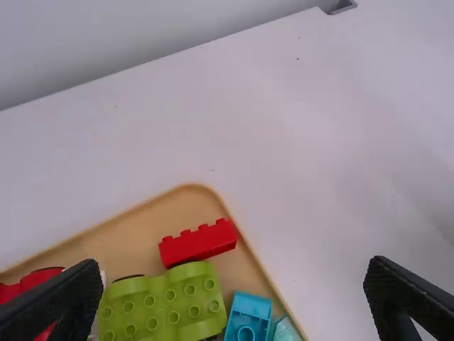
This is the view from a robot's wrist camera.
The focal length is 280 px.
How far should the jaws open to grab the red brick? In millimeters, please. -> I'd put it at 26 mm.
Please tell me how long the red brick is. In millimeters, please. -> I'd guess 66 mm.
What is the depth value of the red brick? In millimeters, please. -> Estimated at 232 mm.
